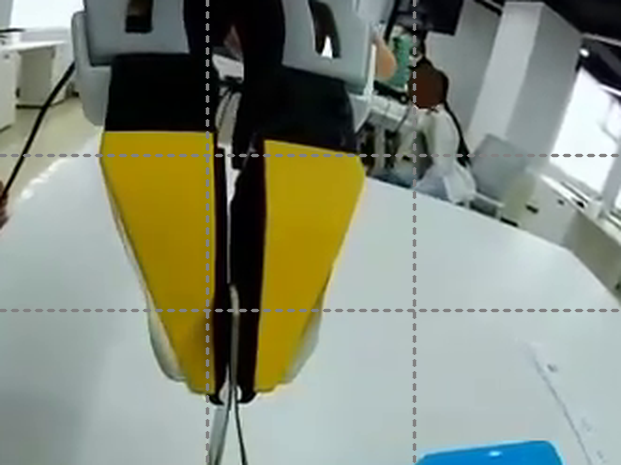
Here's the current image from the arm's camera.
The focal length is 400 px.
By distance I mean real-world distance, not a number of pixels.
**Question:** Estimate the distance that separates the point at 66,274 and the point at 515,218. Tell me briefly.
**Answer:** Estimated: 379.7 cm.

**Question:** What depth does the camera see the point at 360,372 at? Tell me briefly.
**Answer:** 28.1 cm or so.

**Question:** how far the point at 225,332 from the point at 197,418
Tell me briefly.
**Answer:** Estimated: 16.3 cm.

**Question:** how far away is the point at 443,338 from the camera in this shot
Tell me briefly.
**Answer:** Around 35.7 cm.

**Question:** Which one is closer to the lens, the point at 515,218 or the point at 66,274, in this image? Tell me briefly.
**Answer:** Closer: the point at 66,274

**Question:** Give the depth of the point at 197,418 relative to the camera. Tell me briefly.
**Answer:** Its depth is about 20.0 cm.

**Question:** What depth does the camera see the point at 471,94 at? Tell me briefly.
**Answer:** Depth: 420.8 cm.

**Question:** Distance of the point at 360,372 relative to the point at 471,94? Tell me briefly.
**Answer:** 469.6 cm

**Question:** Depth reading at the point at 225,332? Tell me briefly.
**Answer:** About 7.0 cm from the camera.

